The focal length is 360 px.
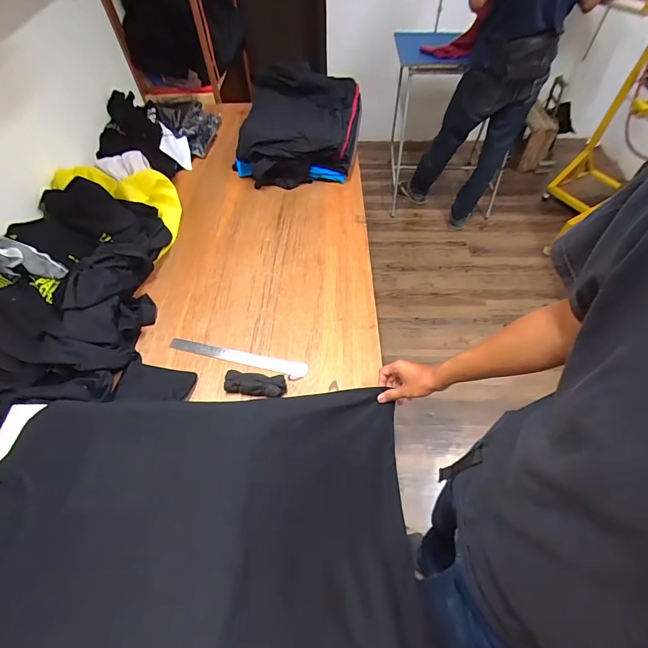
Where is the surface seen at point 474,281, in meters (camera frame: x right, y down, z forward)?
(0.830, -0.234, 1.968)

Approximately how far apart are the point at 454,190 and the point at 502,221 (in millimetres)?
371

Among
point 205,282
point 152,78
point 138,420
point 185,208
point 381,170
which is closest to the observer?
point 138,420

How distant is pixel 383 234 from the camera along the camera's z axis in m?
2.165

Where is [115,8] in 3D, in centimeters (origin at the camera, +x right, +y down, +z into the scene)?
(-74.8, -113.5, 127.8)

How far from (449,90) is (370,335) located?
83.27 inches

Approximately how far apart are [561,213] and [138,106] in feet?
8.318

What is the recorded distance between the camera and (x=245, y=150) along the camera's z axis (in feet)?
3.599

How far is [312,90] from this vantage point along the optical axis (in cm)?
130.7

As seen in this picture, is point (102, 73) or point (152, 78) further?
point (152, 78)

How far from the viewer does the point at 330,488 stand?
666 mm

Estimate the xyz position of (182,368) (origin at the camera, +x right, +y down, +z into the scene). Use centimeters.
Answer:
(-31.5, 9.8, 79.1)

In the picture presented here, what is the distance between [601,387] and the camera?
29.3cm

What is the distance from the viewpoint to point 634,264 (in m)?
0.264

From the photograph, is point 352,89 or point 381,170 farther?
point 381,170

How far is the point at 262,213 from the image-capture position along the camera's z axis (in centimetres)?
110.8

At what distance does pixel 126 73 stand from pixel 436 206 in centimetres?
179.4

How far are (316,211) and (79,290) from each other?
25.92 inches

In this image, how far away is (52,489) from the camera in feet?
1.853

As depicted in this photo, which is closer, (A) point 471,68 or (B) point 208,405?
(B) point 208,405

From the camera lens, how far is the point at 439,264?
6.706 feet

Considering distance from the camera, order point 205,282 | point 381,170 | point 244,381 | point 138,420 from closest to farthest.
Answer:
1. point 138,420
2. point 244,381
3. point 205,282
4. point 381,170

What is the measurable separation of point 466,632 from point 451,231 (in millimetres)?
2066
